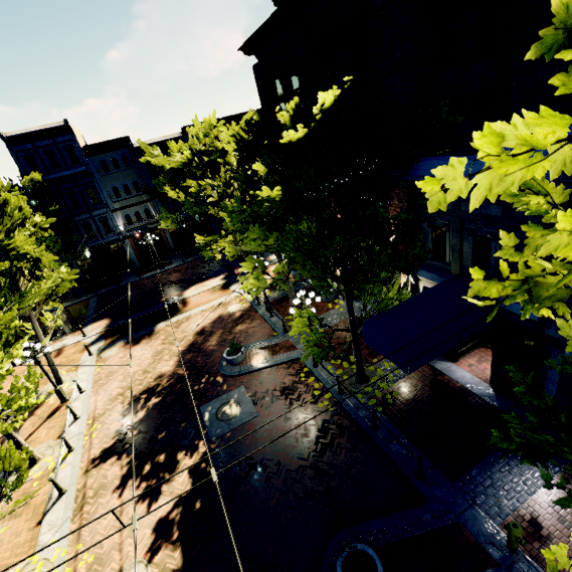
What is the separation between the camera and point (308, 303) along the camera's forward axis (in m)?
13.0

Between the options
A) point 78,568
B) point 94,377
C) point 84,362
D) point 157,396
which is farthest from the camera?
point 84,362

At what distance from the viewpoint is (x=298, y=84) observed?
592 inches

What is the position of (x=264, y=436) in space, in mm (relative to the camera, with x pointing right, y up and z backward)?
(-783, -5573, -11958)

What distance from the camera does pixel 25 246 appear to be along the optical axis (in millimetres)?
13755

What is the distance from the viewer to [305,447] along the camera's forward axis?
11.2 metres

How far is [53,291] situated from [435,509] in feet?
60.1

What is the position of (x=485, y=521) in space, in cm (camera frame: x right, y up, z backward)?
(498, -588, -814)

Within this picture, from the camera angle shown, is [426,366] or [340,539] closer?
[340,539]

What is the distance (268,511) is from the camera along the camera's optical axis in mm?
9628

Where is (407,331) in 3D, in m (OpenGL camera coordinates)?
(3.36, -1.25, -8.93)

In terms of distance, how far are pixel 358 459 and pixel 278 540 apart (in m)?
3.24

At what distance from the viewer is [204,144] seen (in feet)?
63.3

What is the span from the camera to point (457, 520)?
8277 millimetres

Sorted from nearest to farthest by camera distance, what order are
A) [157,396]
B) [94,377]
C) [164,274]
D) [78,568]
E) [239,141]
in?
1. [78,568]
2. [239,141]
3. [157,396]
4. [94,377]
5. [164,274]

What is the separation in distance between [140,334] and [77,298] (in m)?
13.1

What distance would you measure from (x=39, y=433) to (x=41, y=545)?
5.98m

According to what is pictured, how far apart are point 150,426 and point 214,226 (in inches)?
1028

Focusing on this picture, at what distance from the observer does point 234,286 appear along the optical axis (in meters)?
24.5

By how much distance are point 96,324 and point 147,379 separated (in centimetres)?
1048

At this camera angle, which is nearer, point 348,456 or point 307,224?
point 348,456

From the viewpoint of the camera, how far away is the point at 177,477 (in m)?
11.3

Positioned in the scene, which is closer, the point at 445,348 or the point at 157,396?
the point at 445,348
